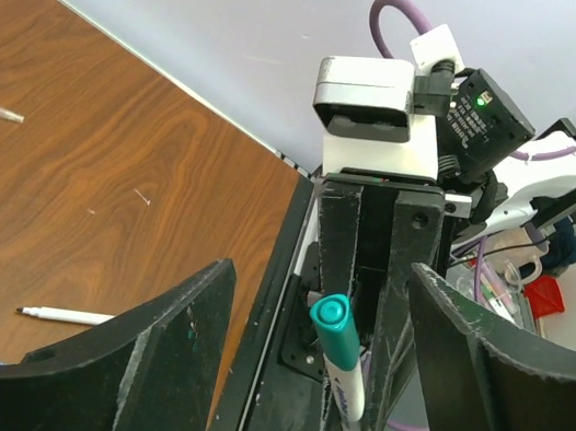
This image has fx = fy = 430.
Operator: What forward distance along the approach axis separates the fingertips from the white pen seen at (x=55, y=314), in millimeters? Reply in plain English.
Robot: The approach depth from the fingertips to the white pen seen at (x=55, y=314) is about 92 mm.
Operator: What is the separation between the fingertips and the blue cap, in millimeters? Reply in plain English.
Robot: Straight-line range from the fingertips to the blue cap: 24 mm.
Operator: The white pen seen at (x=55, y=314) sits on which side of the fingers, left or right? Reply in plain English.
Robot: Horizontally, the white pen seen at (x=55, y=314) is offset from the gripper to the left.
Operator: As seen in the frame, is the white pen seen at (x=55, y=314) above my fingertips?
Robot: No.
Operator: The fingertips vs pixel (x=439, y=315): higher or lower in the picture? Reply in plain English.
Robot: In the picture, the fingertips appear higher than pixel (x=439, y=315).
